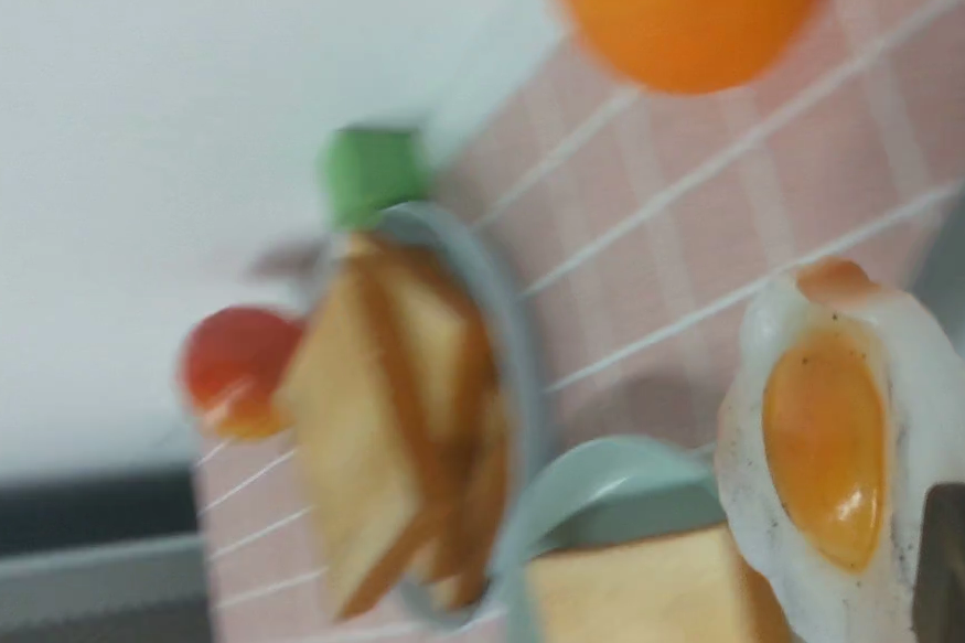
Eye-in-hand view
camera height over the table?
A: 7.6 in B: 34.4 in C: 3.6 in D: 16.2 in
A
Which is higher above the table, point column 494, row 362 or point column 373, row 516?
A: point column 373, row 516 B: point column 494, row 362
A
